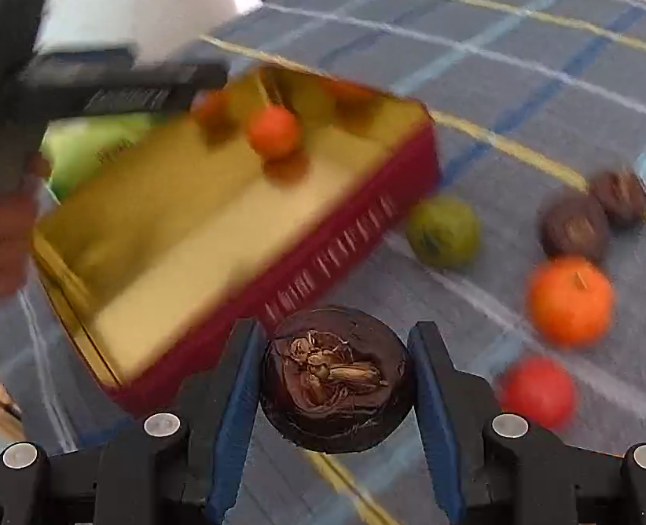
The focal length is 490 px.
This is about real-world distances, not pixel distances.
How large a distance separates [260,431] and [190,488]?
160 mm

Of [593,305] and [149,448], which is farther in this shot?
[593,305]

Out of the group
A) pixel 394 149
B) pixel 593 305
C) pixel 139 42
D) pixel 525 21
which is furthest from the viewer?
pixel 139 42

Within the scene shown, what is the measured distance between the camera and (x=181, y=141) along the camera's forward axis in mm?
355

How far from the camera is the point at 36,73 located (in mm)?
155

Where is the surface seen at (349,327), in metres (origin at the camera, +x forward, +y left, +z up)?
(0.114, -0.006, -0.015)

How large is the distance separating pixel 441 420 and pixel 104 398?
8.85 inches

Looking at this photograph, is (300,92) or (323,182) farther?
(300,92)

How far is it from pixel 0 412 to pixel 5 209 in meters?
0.664

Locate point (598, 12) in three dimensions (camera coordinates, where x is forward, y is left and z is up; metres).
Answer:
(0.410, -0.299, 0.261)

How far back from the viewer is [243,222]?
1.055 feet

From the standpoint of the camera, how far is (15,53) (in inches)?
5.93

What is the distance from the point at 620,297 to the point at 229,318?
0.193 meters

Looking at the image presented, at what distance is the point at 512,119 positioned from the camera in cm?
32.4

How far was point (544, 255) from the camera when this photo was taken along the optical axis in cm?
24.3

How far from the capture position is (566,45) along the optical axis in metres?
0.377

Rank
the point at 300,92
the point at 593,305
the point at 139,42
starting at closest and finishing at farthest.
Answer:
the point at 593,305
the point at 300,92
the point at 139,42

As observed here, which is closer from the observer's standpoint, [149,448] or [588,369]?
[149,448]

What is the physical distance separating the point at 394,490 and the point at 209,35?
0.602m

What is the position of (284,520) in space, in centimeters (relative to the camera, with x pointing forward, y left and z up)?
(18.9, 1.7, -11.2)

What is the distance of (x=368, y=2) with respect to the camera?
54.2 centimetres

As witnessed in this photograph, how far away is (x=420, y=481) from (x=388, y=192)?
0.502 ft

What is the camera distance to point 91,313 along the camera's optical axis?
299mm
